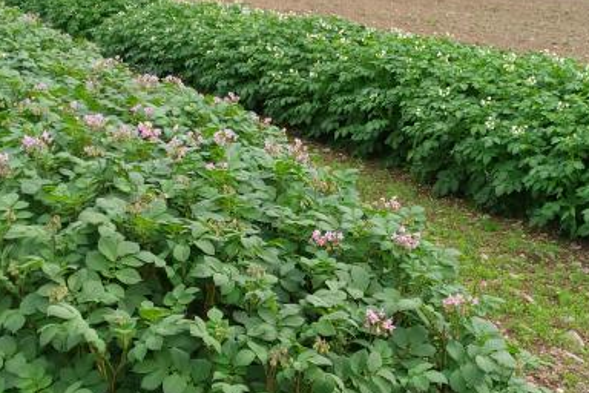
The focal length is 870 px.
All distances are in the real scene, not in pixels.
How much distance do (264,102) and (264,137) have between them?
495cm

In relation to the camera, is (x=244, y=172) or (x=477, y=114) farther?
(x=477, y=114)

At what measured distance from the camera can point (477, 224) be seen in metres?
6.50

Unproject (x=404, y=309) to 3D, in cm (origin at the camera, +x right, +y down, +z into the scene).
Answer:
(38, 39, 301)

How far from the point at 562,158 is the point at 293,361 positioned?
4138mm

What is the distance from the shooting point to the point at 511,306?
16.6 ft

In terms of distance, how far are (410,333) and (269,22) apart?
893cm

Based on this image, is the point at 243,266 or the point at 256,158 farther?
the point at 256,158

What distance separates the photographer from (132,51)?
12.5m

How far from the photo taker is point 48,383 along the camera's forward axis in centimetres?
266

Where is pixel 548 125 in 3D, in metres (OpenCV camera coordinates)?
(1.95, -0.55, 6.59)

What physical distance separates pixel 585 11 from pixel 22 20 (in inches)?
721

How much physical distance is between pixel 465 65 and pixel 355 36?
2.18 metres

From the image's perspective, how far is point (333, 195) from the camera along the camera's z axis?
3.85m

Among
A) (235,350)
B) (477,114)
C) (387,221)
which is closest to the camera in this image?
(235,350)

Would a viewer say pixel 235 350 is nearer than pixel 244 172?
Yes

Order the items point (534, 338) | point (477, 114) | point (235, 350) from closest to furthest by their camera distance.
point (235, 350) < point (534, 338) < point (477, 114)

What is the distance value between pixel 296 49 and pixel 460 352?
721cm

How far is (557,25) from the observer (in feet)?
65.8

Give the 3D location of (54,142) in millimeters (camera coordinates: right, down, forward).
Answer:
(-1089, -244, 4178)

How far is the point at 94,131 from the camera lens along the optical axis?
4197 mm

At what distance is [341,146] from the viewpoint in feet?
28.6

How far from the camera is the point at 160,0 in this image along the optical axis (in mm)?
15745
